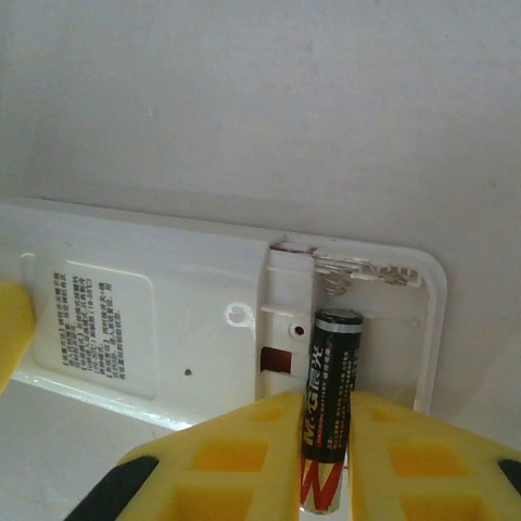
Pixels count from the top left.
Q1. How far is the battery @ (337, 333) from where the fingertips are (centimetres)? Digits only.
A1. 2.1

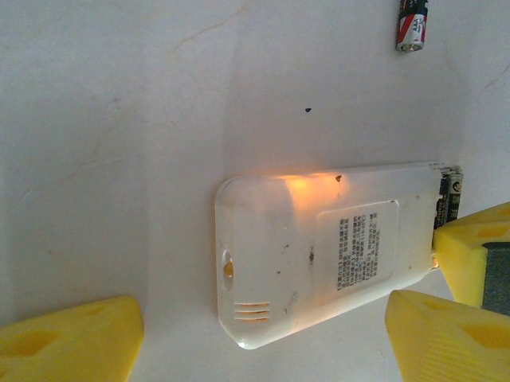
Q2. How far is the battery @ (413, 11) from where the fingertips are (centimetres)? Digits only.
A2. 12.6

